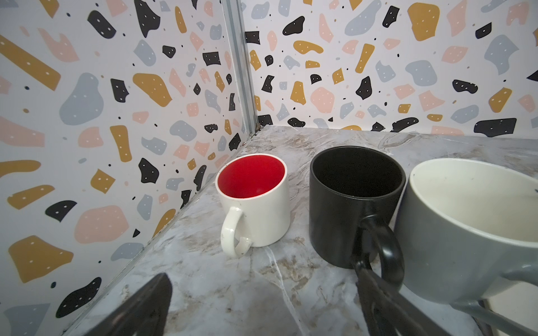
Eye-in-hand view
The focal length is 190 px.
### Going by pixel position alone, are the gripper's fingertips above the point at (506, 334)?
Yes

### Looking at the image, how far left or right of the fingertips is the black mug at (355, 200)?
Right: 6.9 cm

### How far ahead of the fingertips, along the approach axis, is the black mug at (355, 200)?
About 5.9 cm

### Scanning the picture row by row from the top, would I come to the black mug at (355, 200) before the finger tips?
Yes

